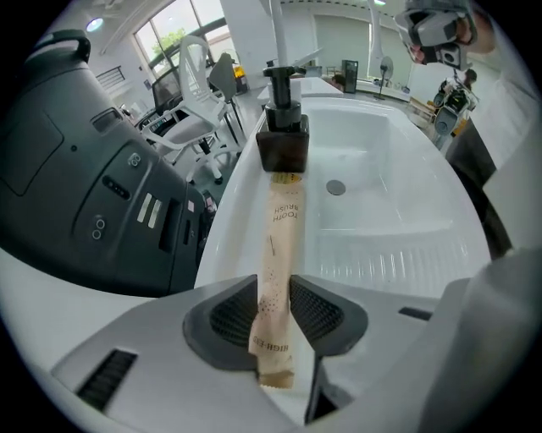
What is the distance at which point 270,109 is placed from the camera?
0.125 metres

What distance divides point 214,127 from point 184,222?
0.530 m

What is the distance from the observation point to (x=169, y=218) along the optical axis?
0.384 meters

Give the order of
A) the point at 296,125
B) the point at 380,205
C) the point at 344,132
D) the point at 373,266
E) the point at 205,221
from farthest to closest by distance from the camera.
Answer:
the point at 205,221 > the point at 344,132 > the point at 380,205 > the point at 373,266 > the point at 296,125

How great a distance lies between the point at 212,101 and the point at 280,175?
95.3cm

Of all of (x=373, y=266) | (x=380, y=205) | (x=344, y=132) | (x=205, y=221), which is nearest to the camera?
(x=373, y=266)

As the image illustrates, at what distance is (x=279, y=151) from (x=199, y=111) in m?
0.681

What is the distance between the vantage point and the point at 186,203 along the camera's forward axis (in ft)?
1.620

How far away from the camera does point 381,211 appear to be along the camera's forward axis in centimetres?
29.4

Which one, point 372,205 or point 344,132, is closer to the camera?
point 372,205

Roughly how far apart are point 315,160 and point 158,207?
21.88 inches

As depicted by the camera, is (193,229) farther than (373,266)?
Yes

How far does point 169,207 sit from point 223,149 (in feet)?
2.477

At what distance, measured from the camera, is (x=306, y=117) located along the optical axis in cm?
15.4

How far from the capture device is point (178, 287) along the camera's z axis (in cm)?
33.4

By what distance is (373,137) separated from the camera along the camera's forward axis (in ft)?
1.081

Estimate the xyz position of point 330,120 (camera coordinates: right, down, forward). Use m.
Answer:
(0.186, -0.304, 0.338)

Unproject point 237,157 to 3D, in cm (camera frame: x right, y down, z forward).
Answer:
(-30.5, -48.7, 102.5)

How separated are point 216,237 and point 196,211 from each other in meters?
0.518

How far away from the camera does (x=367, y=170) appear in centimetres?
35.4

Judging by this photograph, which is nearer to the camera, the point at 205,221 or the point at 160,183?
the point at 160,183

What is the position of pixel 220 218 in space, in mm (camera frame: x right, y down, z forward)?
(-60, 5, 140)

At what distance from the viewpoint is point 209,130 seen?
23.41 inches
